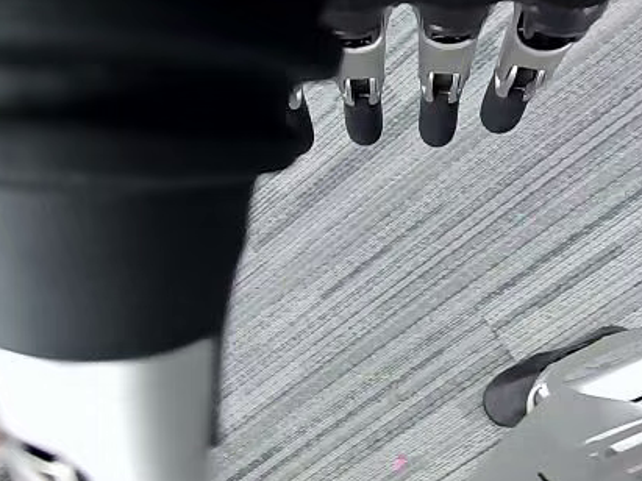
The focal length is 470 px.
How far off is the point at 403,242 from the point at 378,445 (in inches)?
10.66

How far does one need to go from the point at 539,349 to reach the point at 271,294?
0.370 metres

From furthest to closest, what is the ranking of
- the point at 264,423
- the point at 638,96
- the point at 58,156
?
the point at 264,423
the point at 638,96
the point at 58,156

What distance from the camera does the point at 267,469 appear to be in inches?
25.99

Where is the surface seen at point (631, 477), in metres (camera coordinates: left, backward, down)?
(-0.084, -0.117, 0.064)

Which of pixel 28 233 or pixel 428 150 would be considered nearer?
pixel 28 233

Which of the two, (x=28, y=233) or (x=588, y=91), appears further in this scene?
(x=588, y=91)

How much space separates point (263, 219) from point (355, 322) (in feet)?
0.675

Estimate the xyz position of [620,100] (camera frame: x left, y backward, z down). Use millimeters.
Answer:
(-362, -542, -170)

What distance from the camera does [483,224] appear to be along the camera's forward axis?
1.923 feet

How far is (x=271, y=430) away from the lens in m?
0.664

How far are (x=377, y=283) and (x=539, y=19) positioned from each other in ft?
1.732

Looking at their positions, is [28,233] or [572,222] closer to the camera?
[28,233]

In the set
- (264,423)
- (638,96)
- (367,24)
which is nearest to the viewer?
(367,24)

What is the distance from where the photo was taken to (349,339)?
0.636 meters

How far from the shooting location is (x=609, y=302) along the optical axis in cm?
52.8

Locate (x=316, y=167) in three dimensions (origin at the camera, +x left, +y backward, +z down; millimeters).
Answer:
(7, -683, -104)

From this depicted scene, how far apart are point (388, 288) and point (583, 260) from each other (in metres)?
0.246

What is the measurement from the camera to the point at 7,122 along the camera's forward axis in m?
0.043

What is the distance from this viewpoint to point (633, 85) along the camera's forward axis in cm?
53.9

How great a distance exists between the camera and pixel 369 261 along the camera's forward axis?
0.637m

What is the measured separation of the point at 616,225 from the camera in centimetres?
53.3

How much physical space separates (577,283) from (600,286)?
0.026 metres
